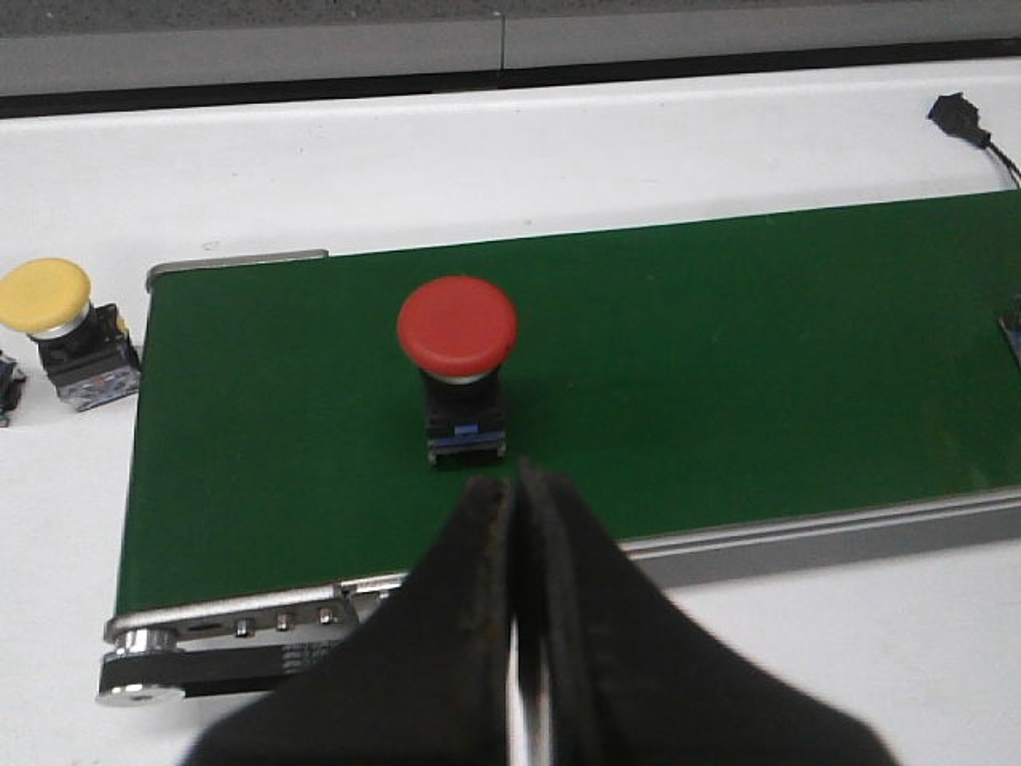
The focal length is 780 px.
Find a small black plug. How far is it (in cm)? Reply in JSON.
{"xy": [951, 112], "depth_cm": 51.0}
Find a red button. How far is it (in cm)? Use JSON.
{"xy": [458, 319], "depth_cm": 25.5}
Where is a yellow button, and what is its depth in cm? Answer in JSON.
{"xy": [43, 294], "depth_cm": 33.0}
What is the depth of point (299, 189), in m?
0.466
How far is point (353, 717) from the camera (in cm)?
6.1
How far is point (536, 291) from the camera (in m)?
0.349
